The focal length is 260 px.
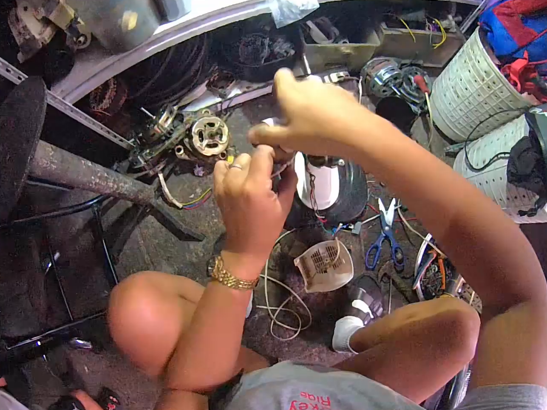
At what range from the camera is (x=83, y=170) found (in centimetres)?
39.4

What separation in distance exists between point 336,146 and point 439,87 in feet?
2.207

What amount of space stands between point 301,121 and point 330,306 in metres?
0.606

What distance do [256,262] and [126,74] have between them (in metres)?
0.565

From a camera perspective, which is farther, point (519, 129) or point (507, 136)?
point (507, 136)

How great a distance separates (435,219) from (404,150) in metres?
0.063

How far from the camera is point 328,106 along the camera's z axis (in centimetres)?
21.2

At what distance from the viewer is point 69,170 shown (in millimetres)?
344

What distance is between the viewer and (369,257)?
69.6 centimetres

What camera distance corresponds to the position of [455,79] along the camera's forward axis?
1.743ft

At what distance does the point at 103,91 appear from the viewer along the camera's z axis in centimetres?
51.8

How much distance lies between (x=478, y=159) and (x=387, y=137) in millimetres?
588

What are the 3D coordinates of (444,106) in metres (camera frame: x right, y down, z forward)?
(0.505, -0.310, 0.630)

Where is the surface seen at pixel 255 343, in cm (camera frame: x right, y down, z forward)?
(-5.8, 40.1, 68.8)

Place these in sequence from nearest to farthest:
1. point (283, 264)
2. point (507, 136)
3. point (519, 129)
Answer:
point (519, 129)
point (507, 136)
point (283, 264)

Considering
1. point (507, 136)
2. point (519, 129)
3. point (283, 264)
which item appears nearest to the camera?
point (519, 129)

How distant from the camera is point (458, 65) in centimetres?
50.5

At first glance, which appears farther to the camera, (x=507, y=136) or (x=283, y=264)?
(x=283, y=264)

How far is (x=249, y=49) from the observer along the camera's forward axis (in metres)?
0.617

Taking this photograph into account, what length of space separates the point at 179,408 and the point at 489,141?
2.768 ft

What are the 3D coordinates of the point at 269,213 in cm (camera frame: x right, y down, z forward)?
(-0.4, 0.9, 26.6)

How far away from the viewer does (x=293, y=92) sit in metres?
0.232
